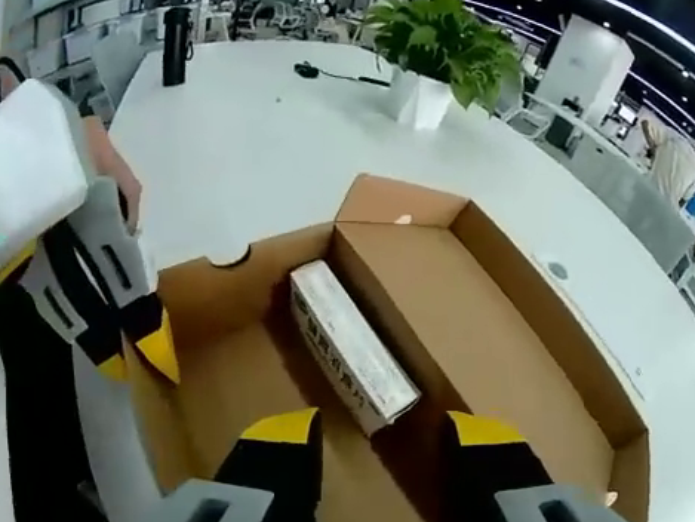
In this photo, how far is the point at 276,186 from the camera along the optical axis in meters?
0.405

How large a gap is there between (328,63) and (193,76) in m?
0.576

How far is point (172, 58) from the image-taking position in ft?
1.866

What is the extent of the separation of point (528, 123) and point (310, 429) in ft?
9.451

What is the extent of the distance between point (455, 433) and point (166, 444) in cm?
14.8

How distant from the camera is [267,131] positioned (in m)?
0.525

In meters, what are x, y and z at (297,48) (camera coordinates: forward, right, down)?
(1.350, -0.284, -1.116)

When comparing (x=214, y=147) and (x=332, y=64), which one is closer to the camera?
(x=214, y=147)

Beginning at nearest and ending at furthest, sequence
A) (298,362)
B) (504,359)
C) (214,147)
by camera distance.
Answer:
(504,359)
(298,362)
(214,147)

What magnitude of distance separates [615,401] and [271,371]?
29.9cm

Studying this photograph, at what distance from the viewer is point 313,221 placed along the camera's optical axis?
14.41 inches

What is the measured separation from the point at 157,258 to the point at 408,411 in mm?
278

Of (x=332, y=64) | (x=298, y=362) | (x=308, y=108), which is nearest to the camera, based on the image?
(x=298, y=362)

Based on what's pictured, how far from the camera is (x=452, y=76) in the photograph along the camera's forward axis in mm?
508

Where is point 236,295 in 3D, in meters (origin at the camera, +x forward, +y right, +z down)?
(0.208, -0.078, 0.024)

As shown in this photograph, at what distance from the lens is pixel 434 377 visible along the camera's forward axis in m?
0.158

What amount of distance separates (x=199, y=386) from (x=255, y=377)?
0.045 meters

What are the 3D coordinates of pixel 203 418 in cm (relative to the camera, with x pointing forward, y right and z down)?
(18.7, -10.5, 11.1)

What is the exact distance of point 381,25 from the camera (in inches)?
20.52

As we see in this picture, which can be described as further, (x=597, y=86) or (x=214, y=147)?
(x=597, y=86)

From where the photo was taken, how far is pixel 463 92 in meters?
0.533

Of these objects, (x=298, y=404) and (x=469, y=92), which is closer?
(x=298, y=404)

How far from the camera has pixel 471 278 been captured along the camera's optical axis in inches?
10.01
